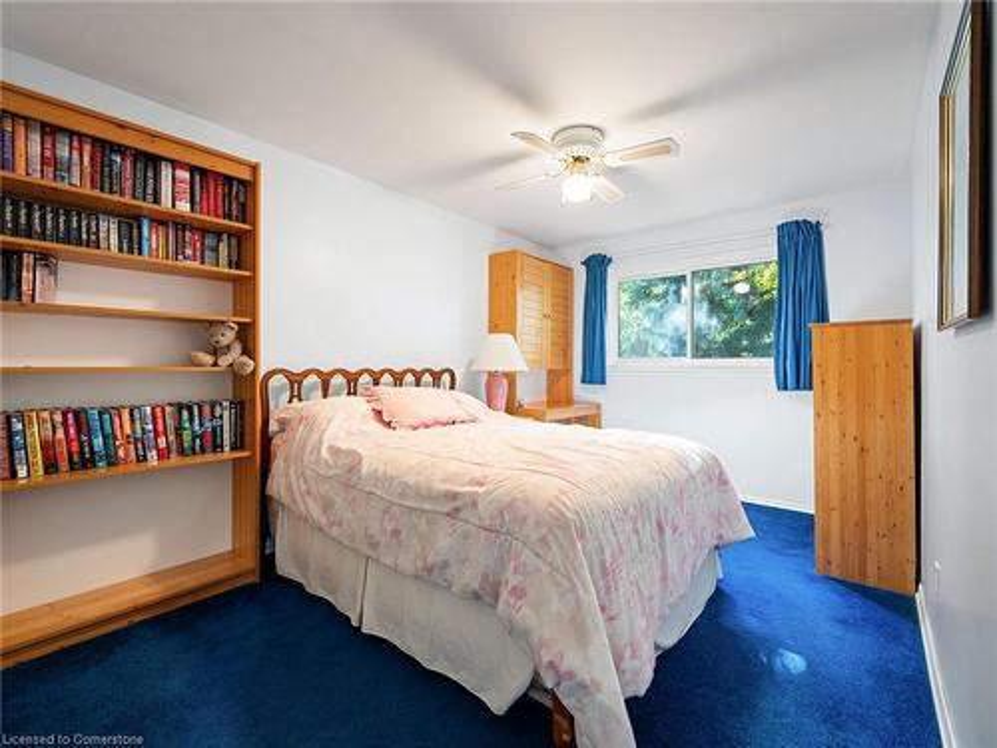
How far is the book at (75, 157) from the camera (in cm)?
197.9
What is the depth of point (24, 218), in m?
1.88
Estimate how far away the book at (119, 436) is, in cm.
209.0
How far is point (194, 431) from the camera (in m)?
2.33
